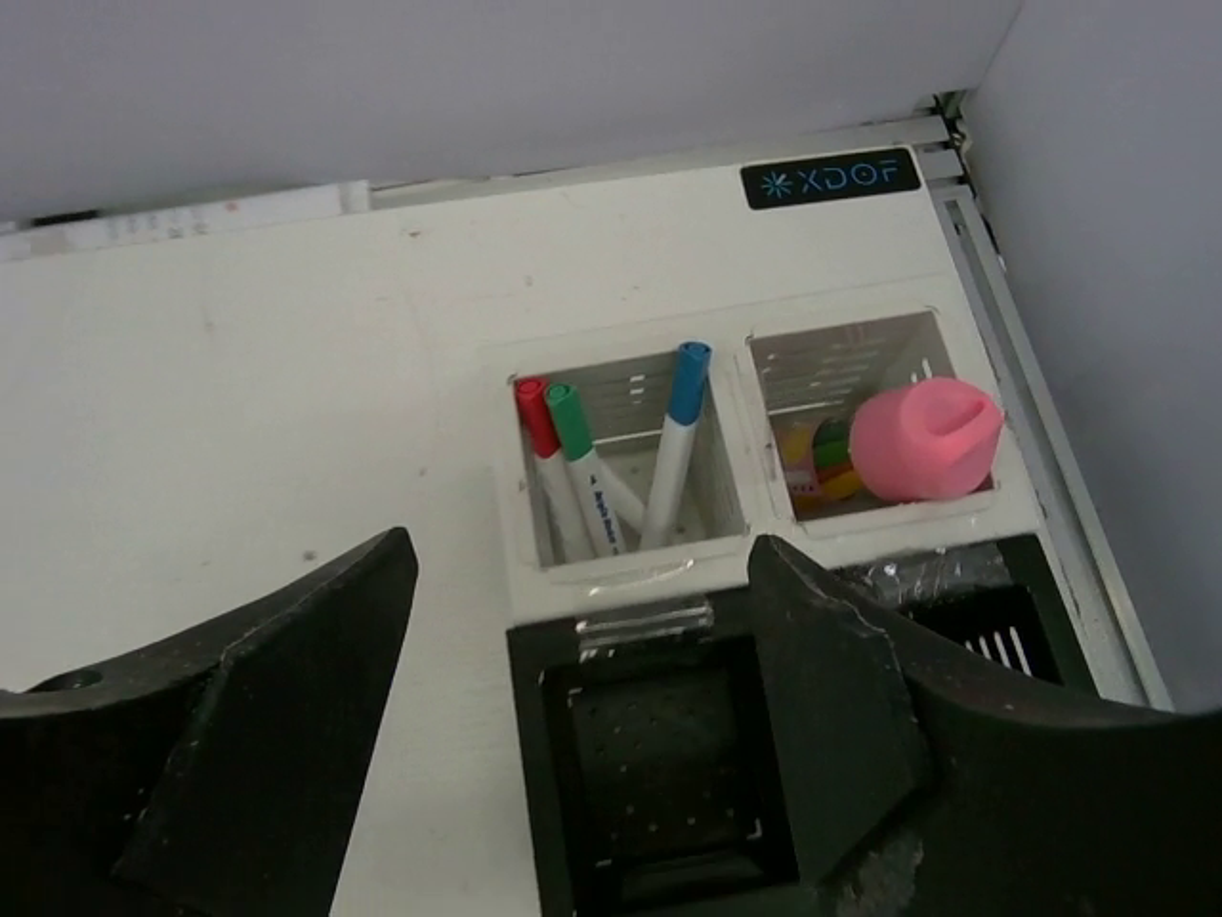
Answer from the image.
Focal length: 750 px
open gripper how much for the pink-capped bottle at 923,440? A rough figure will do. I'd say 48mm.
what is distance of the pink-capped bottle at 923,440 to the camera
A rough figure will do. Close to 246mm.
How far is the blue marker at 684,405 from where the picture was taken? A rough figure will do. The blue marker at 684,405 sits about 282mm away.
